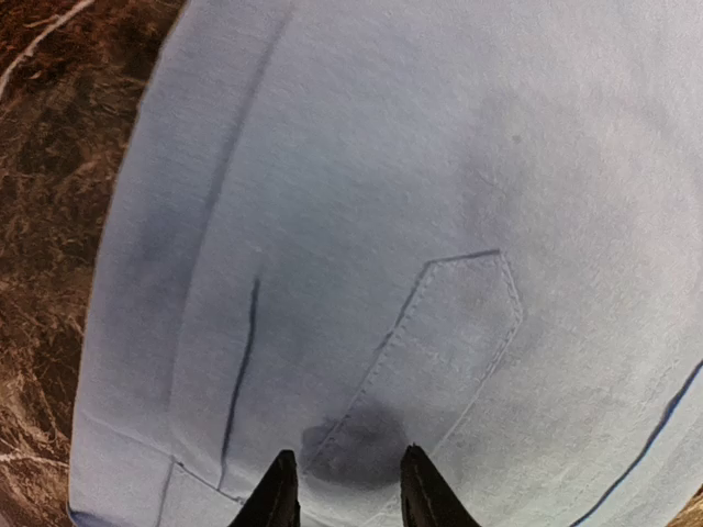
Q1. Bucketing x into two bins where bin 0 is the right half, which does the pocket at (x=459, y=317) fall in, column 0 or column 1?
Options: column 0 | column 1
A1. column 0

Q2. Rotating the image by a half turn, which half holds the pocket, right or left?
Options: left | right
A2. left

